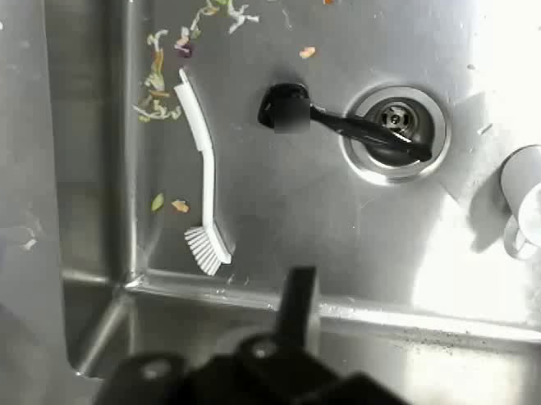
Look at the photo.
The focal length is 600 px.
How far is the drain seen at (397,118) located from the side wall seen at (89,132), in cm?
I get 34.7 cm.
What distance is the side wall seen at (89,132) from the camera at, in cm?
The depth is 71.8 cm.
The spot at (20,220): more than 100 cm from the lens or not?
No
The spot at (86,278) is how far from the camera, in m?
Roughly 0.752 m from the viewpoint.
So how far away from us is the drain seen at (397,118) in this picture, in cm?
The depth is 68.3 cm.
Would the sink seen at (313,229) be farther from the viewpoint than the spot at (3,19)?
Yes
